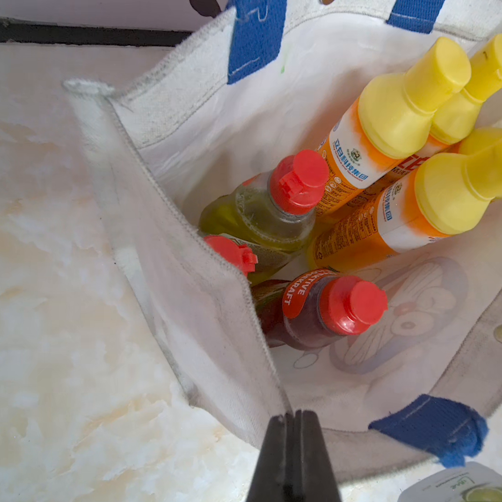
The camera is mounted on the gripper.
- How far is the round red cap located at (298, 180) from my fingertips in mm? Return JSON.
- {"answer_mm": 113}
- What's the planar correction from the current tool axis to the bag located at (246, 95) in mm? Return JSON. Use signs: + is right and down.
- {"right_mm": -24, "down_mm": -88}
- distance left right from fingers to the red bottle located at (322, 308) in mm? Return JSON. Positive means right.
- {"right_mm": 19}
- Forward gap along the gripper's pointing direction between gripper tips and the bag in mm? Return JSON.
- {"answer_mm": 136}
